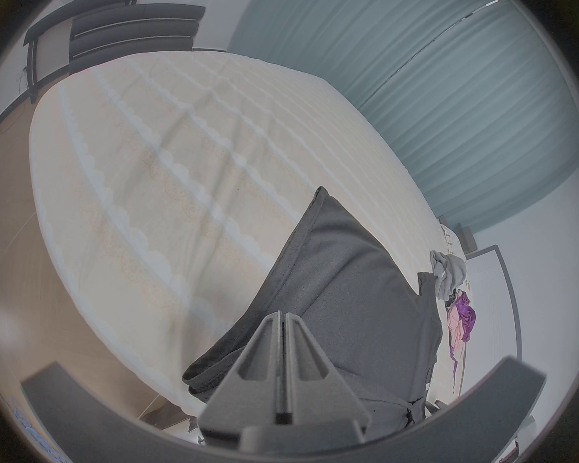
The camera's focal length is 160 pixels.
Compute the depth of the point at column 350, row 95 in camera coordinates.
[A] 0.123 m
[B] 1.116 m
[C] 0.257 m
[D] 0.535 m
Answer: B
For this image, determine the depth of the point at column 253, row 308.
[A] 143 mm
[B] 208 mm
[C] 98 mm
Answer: A
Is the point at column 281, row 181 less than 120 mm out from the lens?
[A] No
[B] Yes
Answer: A
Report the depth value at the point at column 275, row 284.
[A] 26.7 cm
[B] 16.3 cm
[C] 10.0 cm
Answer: B
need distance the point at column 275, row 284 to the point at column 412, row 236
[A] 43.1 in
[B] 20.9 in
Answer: B
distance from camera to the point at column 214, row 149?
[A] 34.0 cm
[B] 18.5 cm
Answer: B
